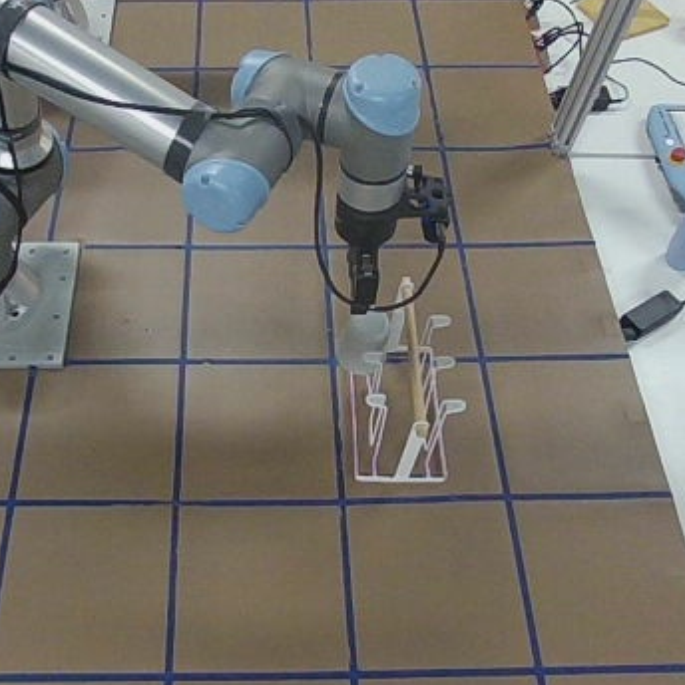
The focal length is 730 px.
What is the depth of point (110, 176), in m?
1.38
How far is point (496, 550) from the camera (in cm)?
102.3
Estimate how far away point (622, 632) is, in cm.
96.6
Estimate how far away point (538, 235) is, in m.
1.30
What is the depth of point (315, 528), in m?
1.04
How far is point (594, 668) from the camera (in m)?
0.94
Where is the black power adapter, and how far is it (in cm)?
(644, 317), 127.9 cm
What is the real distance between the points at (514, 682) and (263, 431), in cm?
48.0
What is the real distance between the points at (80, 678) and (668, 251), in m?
1.25
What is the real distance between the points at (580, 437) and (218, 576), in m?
0.58
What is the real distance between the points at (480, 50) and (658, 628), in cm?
119.8
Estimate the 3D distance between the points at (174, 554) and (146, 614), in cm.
8.9
